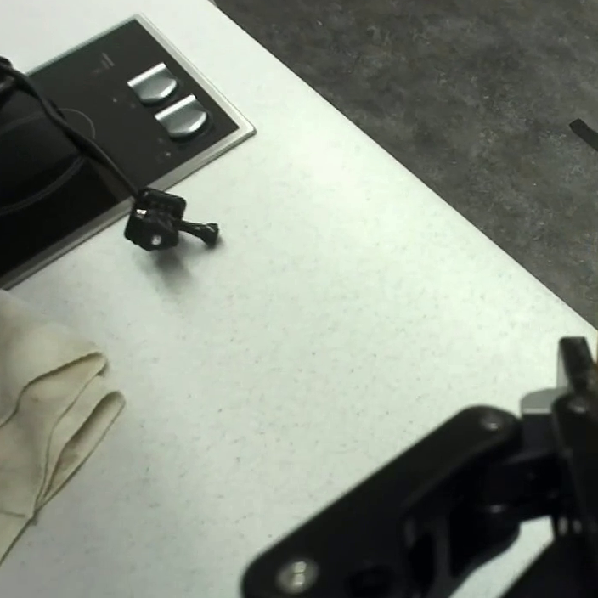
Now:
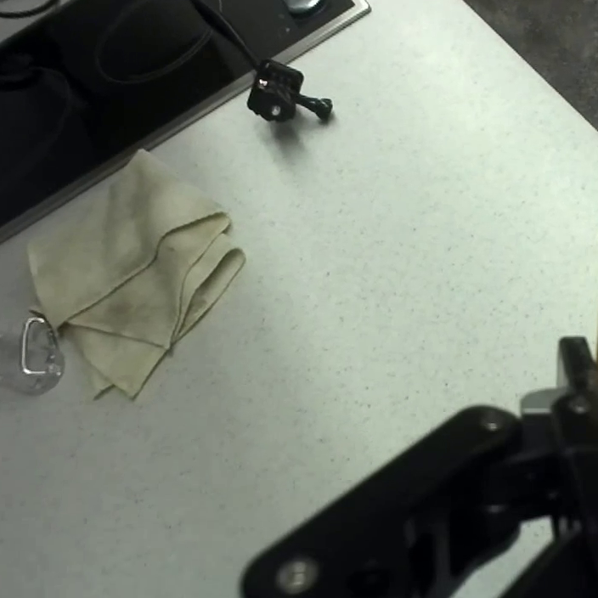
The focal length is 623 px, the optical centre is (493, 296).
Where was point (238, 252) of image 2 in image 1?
[116, 396]
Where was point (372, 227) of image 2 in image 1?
[268, 354]
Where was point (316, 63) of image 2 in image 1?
[200, 187]
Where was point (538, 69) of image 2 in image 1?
[428, 169]
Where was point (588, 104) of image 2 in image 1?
[480, 200]
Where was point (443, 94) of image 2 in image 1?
[335, 212]
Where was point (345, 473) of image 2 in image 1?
out of view
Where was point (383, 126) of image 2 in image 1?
[274, 248]
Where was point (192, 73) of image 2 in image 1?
[60, 203]
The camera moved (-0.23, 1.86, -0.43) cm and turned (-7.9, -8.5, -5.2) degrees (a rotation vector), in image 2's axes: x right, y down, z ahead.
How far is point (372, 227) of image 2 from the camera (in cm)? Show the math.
Match in image 1: (268, 354)
Lens distortion: small
Corrected for the turn = (268, 354) rotated by (7.9, 8.5, 5.2) degrees = (368, 252)
Shift in y = 252 - 227 = 25 px
Pixels from centre = 252 - 296 = -44 px
Depth = (focal length × move down - pixels from centre × move ahead) / shift = (623 × 1.86 - (-44) × (-0.43)) / 25 = (1158.78 - 18.92) / 25 = 1139.86 / 25 = 45.6 cm
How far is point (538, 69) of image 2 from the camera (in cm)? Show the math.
Match in image 1: (428, 169)
Lens distortion: small
Corrected for the turn = (428, 169) rotated by (7.9, 8.5, 5.2) degrees = (536, 75)
Shift in y = 75 - 69 = 6 px, too small to triangulate
Depth by eye ≈ 167.0 cm
